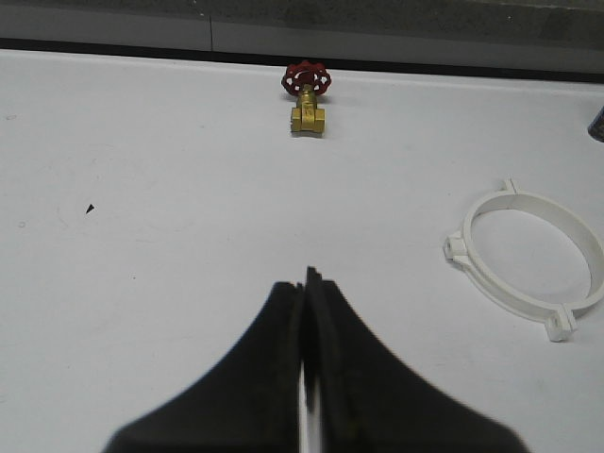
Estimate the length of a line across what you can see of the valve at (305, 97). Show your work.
Physical size ≈ 7.6 cm
Opposite edges: (304, 131), (307, 60)
Apparent size = sqrt((307 - 304)^2 + (131 - 60)^2) = 71 px
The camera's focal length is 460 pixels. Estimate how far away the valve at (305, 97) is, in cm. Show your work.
Depth = focal length * physical size / apparent size = 460 * 7.6 / 71 = 49.2 cm
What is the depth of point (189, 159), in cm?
44.3
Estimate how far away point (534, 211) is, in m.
0.437
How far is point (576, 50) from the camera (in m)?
0.560
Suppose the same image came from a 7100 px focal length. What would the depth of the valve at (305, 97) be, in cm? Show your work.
Depth = focal length * physical size / apparent size = 7100 * 7.6 / 71 = 760.0 cm
